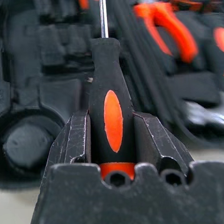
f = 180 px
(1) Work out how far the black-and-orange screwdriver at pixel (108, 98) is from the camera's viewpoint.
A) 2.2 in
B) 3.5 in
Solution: B
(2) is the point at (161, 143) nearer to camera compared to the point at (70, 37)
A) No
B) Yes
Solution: B
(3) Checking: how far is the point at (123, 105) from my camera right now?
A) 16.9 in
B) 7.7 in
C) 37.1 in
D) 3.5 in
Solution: D
